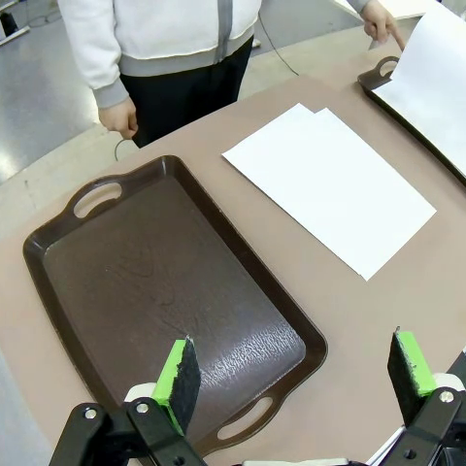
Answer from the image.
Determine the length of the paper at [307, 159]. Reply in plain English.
In the real world, the longest dimension of the paper at [307, 159] is about 322 mm.
